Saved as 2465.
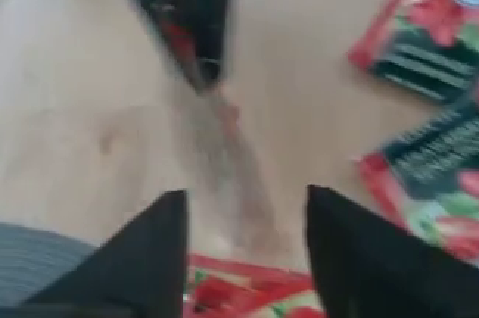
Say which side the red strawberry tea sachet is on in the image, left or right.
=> Right
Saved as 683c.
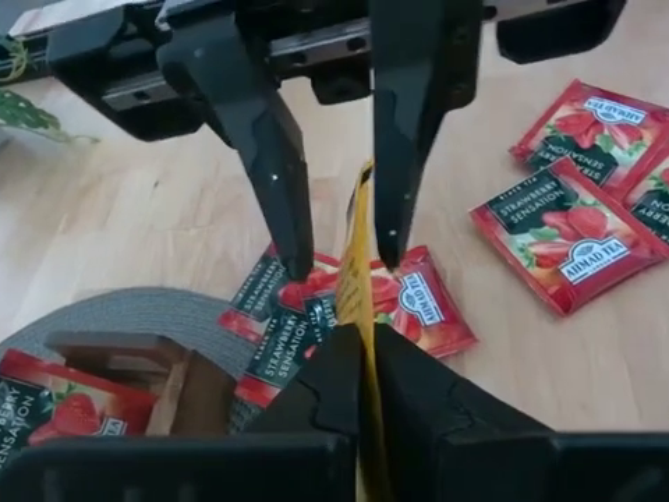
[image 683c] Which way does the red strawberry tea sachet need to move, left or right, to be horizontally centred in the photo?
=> Left
